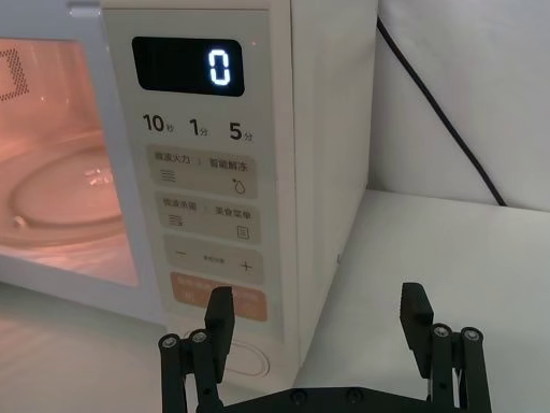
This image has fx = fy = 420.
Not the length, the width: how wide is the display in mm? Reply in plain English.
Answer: Somewhere near 23 millimeters.
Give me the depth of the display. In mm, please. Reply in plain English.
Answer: Somewhere near 181 millimeters.
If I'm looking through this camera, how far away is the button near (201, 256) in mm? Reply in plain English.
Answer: The button near (201, 256) sits about 228 millimeters away.
